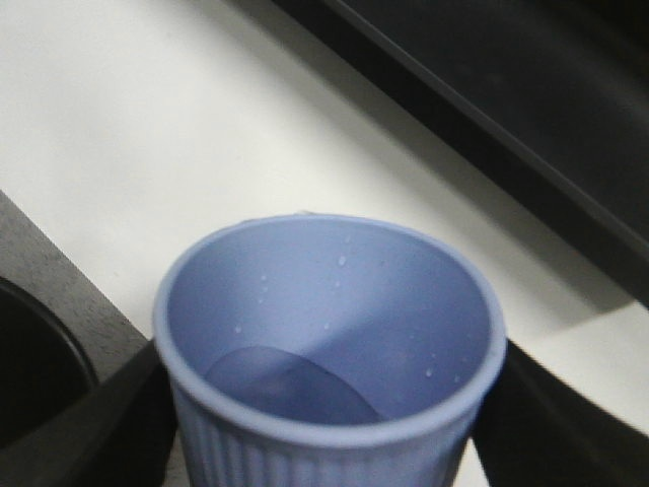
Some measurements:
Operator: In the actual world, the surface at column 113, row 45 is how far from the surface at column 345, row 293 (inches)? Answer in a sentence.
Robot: I'd say 13.6 inches.
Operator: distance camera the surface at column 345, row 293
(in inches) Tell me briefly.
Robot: 6.1 inches, roughly.
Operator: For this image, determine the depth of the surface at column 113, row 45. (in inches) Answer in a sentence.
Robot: It's roughly 15.7 inches from the lens.
